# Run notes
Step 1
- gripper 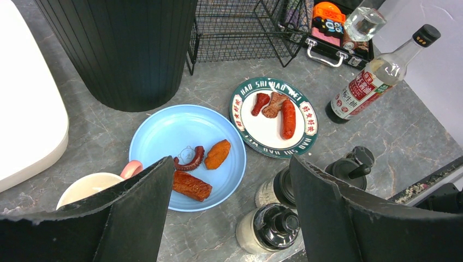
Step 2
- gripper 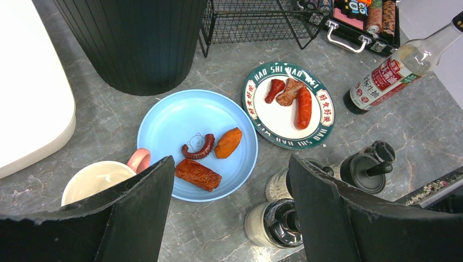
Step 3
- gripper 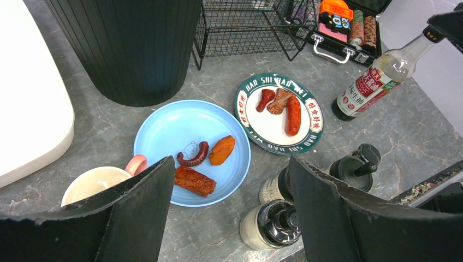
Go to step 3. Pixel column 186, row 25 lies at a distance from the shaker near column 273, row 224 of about 29.2 centimetres.
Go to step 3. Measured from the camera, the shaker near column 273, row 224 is 29.7 centimetres away.
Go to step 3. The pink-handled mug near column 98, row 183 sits 29.6 centimetres from the camera.
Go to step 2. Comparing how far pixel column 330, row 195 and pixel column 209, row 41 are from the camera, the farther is pixel column 209, row 41.
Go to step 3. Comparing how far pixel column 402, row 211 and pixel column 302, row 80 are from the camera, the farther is pixel column 302, row 80.
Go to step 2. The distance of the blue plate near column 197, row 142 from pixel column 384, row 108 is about 45.5 centimetres.
